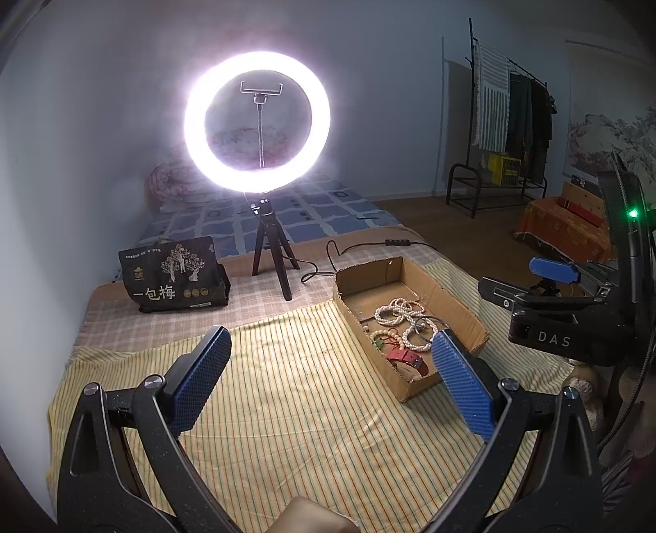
Order the spot at pixel column 433, row 196 and the spot at pixel column 518, row 314 by distance to the camera: which is closest? -> The spot at pixel column 518, row 314.
Tell me the distance between the spot at pixel column 433, row 196 and the spot at pixel column 375, row 194. A rough figure will do. Don't use digits. -> Sixty-one centimetres.
Which sits in front relative to the camera, the spot at pixel column 457, row 190 or the spot at pixel column 503, row 263? -> The spot at pixel column 503, row 263.
Depth of the spot at pixel column 450, row 64 from the viewer? A rough figure will do. Don't use digits. -> One hundred fifty-three centimetres.
Tell me how far into the scene the spot at pixel column 375, row 194 sits, measured from the camera. A rough figure will do. Don't use digits. -> One hundred ninety-eight centimetres.
Camera-to-spot at pixel column 529, row 239 range? A rough figure will do. Don't use digits. -> One hundred thirty-three centimetres.
